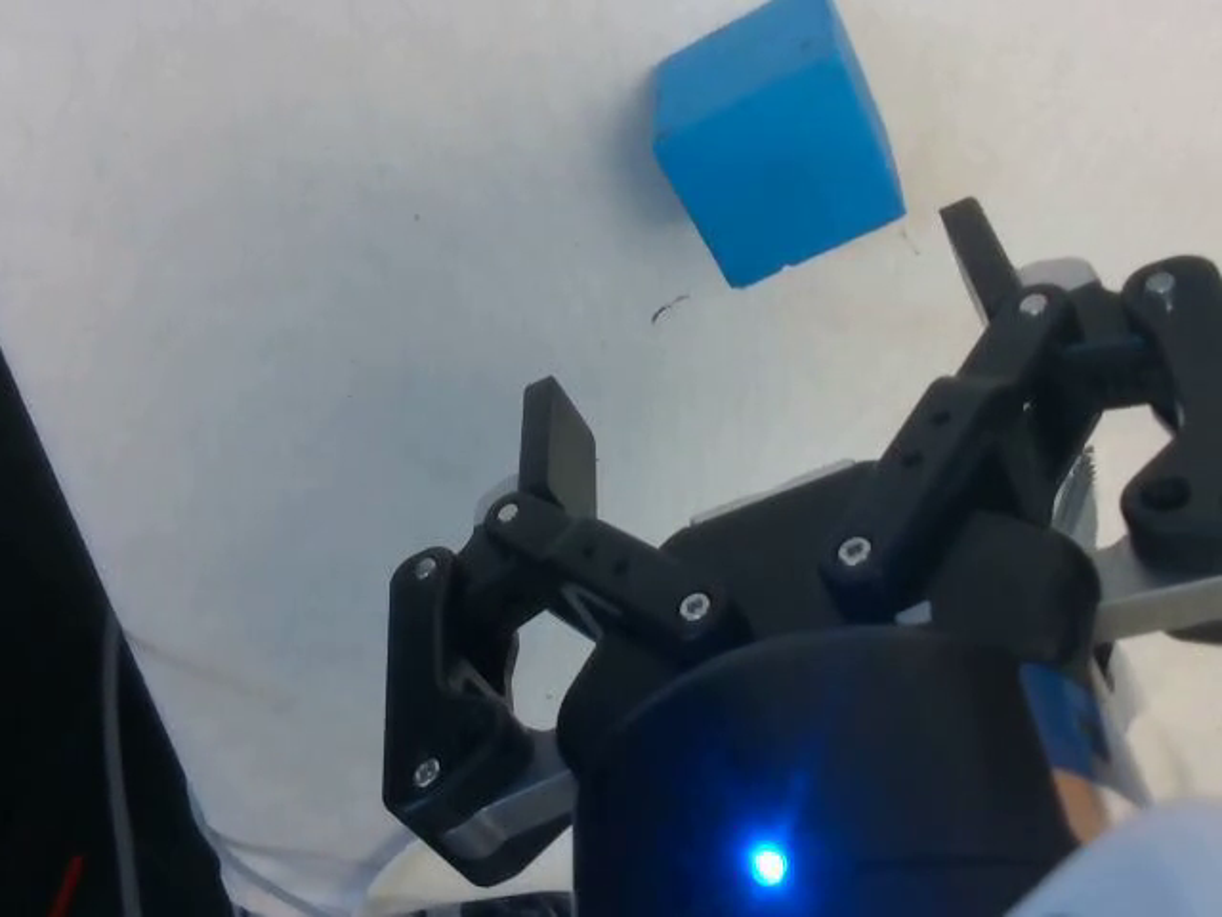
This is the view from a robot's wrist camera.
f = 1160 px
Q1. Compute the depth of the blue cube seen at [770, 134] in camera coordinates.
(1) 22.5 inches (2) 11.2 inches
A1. (2) 11.2 inches

